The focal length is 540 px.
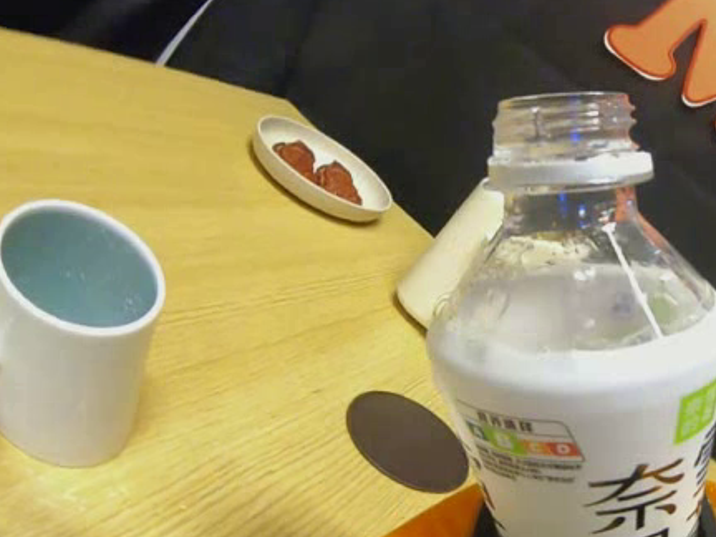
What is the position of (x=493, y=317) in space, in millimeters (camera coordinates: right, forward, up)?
(22, 86, -9)

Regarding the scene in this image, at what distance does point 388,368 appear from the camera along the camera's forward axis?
41.4 cm

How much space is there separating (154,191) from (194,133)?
16.5 centimetres

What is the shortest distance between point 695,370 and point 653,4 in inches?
29.24

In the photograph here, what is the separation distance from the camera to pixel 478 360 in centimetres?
8.4

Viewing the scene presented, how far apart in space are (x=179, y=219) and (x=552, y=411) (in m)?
0.446

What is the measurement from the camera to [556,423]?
3.04 inches

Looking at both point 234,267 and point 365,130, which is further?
point 365,130

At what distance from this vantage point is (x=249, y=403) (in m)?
0.326

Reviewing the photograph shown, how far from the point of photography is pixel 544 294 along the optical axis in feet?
0.272

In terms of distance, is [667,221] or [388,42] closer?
[667,221]

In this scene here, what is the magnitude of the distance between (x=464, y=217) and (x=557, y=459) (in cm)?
39.5

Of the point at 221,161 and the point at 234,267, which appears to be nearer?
the point at 234,267

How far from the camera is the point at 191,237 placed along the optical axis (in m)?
0.458

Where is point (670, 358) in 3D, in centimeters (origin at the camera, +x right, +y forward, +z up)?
(4.6, 7.0, -1.6)

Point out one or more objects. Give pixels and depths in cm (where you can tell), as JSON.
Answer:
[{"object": "cup", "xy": [68, 332]}, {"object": "uncapped bottle", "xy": [587, 406], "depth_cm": 7.4}]

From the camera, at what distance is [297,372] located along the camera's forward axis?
370 mm

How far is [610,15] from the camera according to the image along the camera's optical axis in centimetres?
61.7
